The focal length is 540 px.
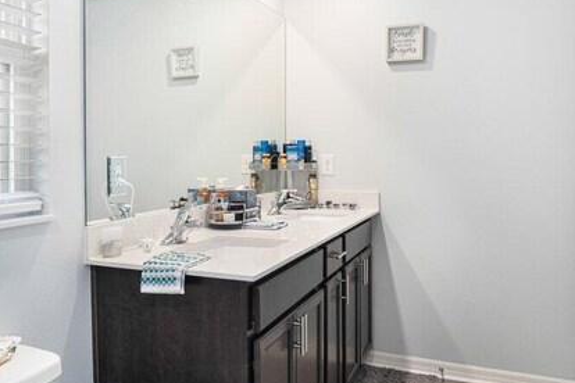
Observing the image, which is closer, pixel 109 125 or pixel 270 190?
pixel 109 125

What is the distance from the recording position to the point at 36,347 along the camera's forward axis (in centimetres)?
155

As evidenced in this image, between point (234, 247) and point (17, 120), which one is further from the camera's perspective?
point (234, 247)

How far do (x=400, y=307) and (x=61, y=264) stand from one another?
2141 millimetres

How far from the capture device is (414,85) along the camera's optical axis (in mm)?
3128

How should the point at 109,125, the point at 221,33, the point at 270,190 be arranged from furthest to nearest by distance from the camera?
the point at 270,190 > the point at 221,33 > the point at 109,125

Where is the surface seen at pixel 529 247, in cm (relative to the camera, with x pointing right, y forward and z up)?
(128, 300, -29)

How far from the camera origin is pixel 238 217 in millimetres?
2439

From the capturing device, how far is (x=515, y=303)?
3.04 metres

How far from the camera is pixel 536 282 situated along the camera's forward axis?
9.83 feet

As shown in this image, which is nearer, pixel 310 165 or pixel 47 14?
pixel 47 14

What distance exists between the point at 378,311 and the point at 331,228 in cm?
107

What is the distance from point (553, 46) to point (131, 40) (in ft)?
7.14

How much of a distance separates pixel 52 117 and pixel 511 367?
268cm

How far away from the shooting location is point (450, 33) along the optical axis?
3.06 metres

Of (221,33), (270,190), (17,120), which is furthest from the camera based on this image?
(270,190)

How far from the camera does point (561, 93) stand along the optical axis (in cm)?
289

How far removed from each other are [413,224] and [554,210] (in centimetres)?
72

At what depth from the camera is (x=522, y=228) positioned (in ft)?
9.84

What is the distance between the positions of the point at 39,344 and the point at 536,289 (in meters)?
2.50

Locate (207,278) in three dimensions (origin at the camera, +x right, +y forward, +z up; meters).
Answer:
(-0.24, 1.59, -0.26)

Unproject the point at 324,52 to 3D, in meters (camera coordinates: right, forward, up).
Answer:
(0.22, 3.31, 0.86)

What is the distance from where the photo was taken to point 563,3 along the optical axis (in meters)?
2.86
